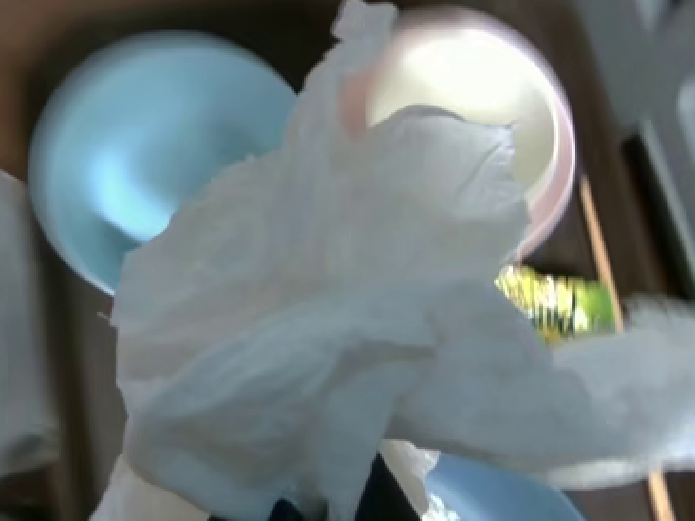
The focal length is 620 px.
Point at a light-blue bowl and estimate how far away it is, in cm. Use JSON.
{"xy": [152, 145], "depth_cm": 31.1}
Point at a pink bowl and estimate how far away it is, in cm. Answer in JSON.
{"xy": [530, 126], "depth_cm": 24.7}
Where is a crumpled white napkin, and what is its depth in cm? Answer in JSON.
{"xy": [359, 295], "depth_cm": 8.3}
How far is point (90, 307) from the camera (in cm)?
29.9
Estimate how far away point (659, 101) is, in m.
0.303
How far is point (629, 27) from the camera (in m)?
0.312
